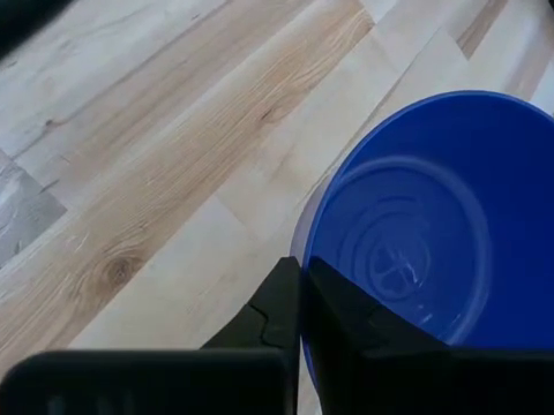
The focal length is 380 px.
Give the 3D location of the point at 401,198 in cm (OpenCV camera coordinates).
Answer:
(5.2, -0.4, 15.6)

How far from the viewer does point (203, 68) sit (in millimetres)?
223

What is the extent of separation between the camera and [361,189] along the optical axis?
0.15m

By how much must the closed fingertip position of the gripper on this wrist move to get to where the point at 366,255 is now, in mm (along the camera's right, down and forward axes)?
(29, 0, 43)

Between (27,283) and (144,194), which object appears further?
(144,194)

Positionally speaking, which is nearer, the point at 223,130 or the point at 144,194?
the point at 144,194

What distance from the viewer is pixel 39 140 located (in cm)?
17.4

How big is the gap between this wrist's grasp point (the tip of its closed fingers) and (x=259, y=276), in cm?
11.4

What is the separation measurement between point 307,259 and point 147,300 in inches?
4.71

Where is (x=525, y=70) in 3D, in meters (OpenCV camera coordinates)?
(0.278, -0.153, 0.421)

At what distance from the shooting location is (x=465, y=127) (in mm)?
142

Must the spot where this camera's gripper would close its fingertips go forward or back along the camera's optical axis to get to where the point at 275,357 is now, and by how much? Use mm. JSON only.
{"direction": "back", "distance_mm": 74}

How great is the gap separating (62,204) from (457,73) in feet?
1.14

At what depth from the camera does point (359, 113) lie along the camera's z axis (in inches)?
11.08

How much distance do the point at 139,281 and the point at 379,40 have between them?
25.9cm

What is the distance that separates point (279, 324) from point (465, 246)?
126mm

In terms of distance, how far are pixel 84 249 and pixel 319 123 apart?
0.17 metres

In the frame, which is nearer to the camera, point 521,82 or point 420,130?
point 420,130

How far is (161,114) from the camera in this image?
0.20 metres

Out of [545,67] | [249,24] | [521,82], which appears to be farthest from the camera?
[545,67]

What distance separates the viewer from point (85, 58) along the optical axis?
7.48 inches

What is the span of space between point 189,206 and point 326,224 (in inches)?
3.55

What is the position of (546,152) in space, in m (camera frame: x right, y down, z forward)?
(0.099, -0.020, 0.138)

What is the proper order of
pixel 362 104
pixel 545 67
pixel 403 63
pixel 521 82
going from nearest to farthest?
pixel 362 104 → pixel 403 63 → pixel 521 82 → pixel 545 67

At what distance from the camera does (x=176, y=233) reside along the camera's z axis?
20.0cm

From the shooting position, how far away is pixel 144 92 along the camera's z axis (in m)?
0.20

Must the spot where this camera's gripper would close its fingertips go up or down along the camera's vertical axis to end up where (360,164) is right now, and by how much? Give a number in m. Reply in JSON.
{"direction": "up", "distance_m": 0.037}
